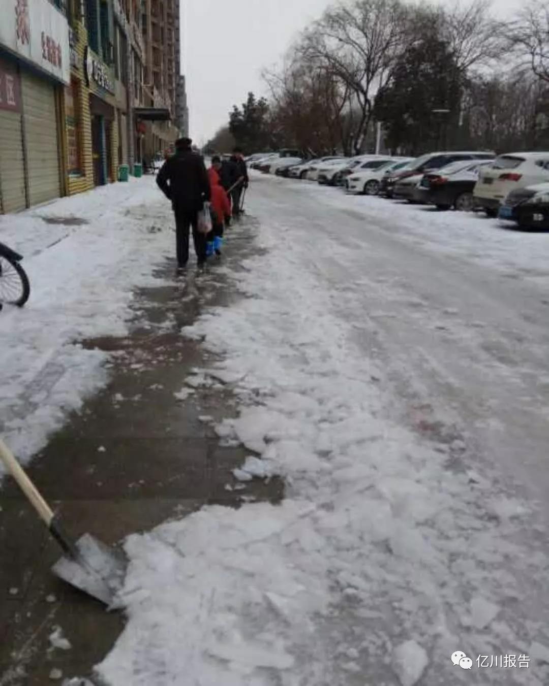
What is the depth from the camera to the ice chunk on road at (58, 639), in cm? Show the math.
Edge pixels: (54, 627), (68, 649)
Real size across the line of sight ≈ 9.5 cm
Size in pixels = √((68 - 54)² + (649 - 627)²) = 26 px
Focal length ≈ 660 px
Distance from the camera = focal length × real size / size in pixels = 660 × 9.5 / 26 = 241.2 cm
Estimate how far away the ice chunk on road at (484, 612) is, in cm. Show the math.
Edge pixels: (481, 596), (481, 629)
Real size across the line of sight ≈ 12.6 cm
Size in pixels = 629 - 596 = 33 px
Distance from the camera = focal length × real size / size in pixels = 660 × 12.6 / 33 = 252.0 cm
